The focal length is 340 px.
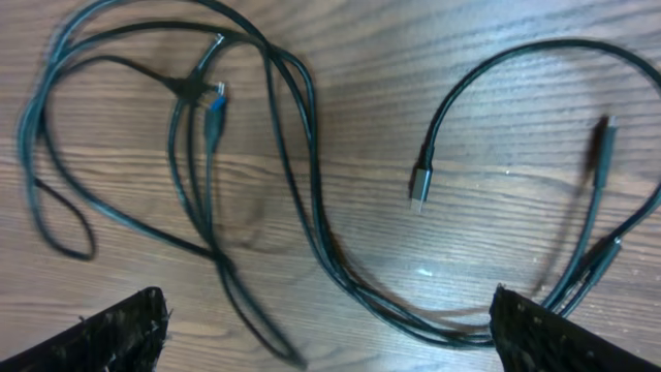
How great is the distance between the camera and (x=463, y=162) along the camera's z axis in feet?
0.71

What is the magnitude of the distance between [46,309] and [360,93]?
39.3 cm

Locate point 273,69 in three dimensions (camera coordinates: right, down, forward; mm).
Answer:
(-40, -79, 226)

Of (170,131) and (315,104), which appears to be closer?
(315,104)

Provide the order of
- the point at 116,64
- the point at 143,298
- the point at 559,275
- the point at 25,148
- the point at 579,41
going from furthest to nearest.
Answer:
the point at 25,148, the point at 116,64, the point at 559,275, the point at 579,41, the point at 143,298

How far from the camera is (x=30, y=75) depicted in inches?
10.63

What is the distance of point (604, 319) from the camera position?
227mm

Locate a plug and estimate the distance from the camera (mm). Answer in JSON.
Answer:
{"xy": [419, 186], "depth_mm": 222}

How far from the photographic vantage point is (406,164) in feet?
0.74

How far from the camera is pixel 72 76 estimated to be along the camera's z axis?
0.26m

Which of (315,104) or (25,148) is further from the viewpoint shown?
(25,148)

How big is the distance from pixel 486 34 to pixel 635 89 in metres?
0.09

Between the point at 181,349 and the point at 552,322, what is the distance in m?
0.34

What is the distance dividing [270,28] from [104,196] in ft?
0.67

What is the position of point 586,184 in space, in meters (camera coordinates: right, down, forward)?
(0.157, -0.001, 0.205)

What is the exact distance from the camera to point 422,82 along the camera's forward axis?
0.684 feet

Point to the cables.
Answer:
(314, 196)

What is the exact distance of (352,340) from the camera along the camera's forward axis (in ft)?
0.91

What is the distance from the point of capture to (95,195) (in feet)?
0.95
